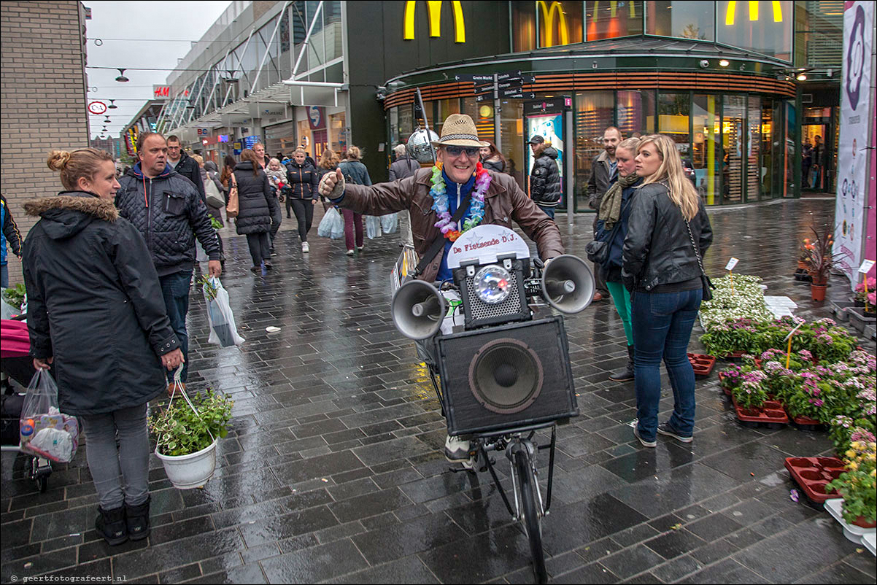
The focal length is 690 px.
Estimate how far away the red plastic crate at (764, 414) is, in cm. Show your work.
Edge pixels: (734, 410), (787, 415)
Actual size ≈ 36.6 cm
Size in the image = sqrt((787 - 734)^2 + (415 - 410)^2) = 53 px
Depth = focal length * actual size / size in the image = 690 * 36.6 / 53 = 476.5 cm
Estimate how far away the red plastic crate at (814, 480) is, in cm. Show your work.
Edge pixels: (783, 464), (844, 465)
Actual size ≈ 33.5 cm
Size in the image = sqrt((844 - 783)^2 + (465 - 464)^2) = 61 px
Depth = focal length * actual size / size in the image = 690 * 33.5 / 61 = 378.9 cm
